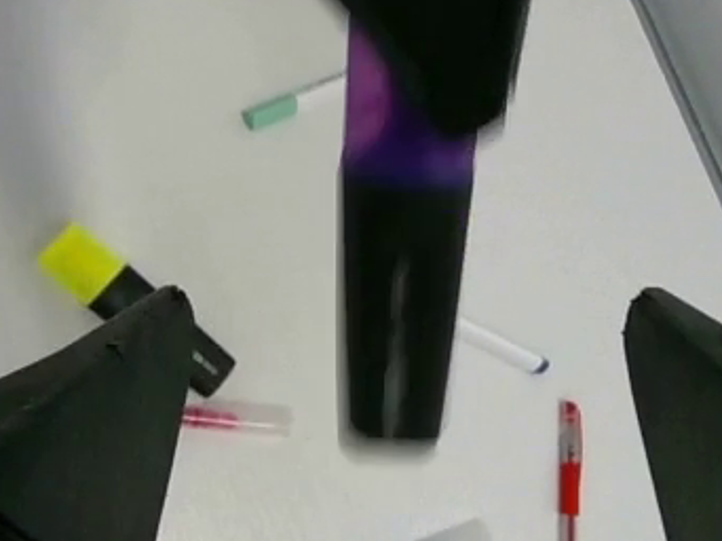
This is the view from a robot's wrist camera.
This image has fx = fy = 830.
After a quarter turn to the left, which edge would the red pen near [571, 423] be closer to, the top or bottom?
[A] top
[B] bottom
A
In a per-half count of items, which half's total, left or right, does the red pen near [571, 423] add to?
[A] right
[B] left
A
